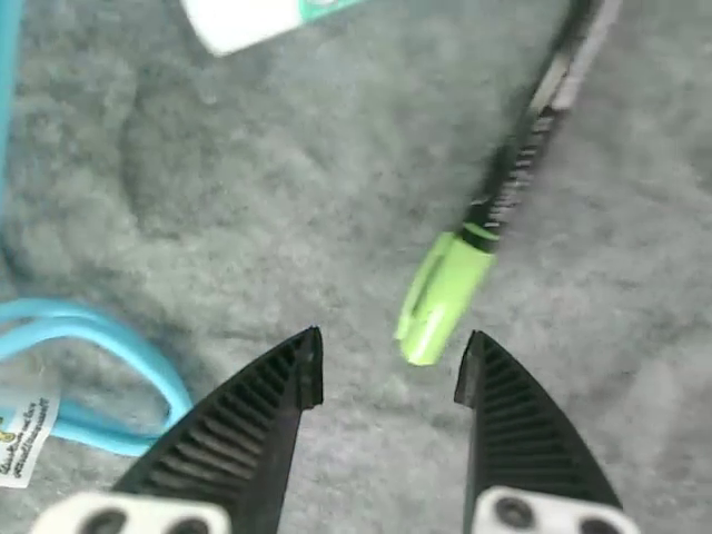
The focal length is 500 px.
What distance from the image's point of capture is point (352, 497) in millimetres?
186

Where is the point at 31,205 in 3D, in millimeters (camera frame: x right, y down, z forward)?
(-100, -19, 151)

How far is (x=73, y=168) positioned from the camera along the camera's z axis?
5.76 inches

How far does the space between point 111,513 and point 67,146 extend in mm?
112

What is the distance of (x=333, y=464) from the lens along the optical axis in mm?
181

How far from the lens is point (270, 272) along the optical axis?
156 mm

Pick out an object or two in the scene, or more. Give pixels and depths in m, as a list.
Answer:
- green pen (439,294): 0.150 m

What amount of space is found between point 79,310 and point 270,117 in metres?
0.09

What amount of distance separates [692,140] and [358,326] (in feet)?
0.36

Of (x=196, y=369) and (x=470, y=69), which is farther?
(x=196, y=369)

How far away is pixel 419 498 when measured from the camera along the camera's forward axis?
185mm

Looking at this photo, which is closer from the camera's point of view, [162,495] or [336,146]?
[162,495]

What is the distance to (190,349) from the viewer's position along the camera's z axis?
16.6 centimetres

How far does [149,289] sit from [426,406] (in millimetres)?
99

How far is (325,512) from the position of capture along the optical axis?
18.9 centimetres

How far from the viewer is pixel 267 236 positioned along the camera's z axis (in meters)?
0.15

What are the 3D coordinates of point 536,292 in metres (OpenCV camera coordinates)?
(0.053, 0.008, 0.155)
